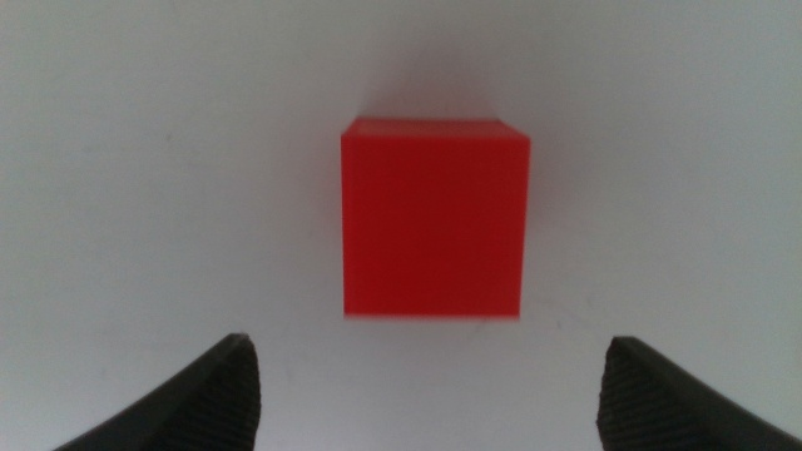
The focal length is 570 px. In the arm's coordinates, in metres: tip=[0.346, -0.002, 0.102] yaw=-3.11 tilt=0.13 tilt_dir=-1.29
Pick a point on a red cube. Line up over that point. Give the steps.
Red cube: at (434, 216)
Where the gripper would land: (430, 310)
Gap right in the picture ≈ 0.001 m
Gap up in the picture ≈ 0.027 m
Picture right, in the arm's axes = (cos(yaw), sin(yaw)) = (cos(-3.11), sin(-3.11)) = (-1.000, -0.032)
Picture up, in the arm's axes = (-sin(yaw), cos(yaw)) = (0.032, -1.000)
Move = gap right × picture right + gap up × picture up = 0.001 × (-1.000, -0.032) + 0.027 × (0.032, -1.000) = (0.000, -0.027) m
Target = tip + move = (0.346, -0.002) + (0.000, -0.027) = (0.346, -0.029) m
Distance to move = √(0.000² + (-0.027)²) = 0.027 m
Already lined up (within 0.02 m)? 0.027 ≥ 0.02, so no
